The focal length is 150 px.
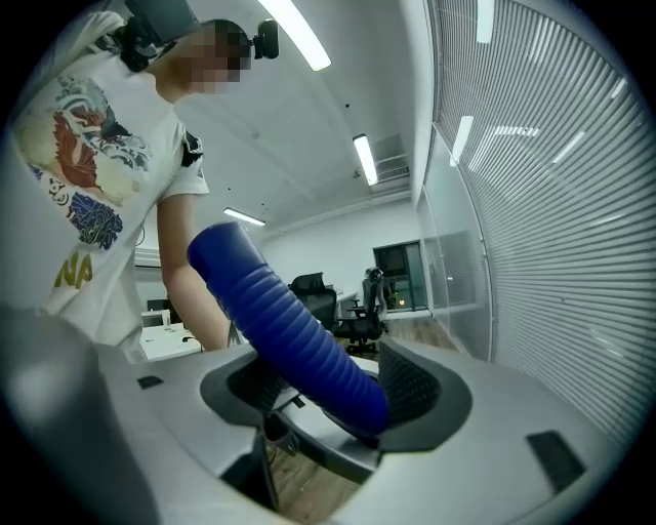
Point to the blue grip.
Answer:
(288,327)

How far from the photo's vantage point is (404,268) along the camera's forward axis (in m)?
3.861

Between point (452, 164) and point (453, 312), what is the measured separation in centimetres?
185.3

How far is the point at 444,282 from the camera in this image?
213.0 cm

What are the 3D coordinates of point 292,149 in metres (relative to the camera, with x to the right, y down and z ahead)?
(-0.768, -2.247, 2.607)

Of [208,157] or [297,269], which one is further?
[297,269]

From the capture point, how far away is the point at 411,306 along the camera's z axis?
377.1 centimetres

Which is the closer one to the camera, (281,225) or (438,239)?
(438,239)

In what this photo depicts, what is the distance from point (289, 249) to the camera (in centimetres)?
495.3

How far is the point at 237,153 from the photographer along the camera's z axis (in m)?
2.330

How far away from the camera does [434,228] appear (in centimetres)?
224.5

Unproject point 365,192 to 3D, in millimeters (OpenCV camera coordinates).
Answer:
(905, -1877, 3853)

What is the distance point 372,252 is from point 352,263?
24.40 inches

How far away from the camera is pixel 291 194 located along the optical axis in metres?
3.959

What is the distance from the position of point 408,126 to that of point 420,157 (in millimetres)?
564

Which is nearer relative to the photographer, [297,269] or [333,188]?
[333,188]

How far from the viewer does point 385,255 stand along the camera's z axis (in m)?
4.037

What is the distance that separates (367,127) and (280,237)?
13.325 ft
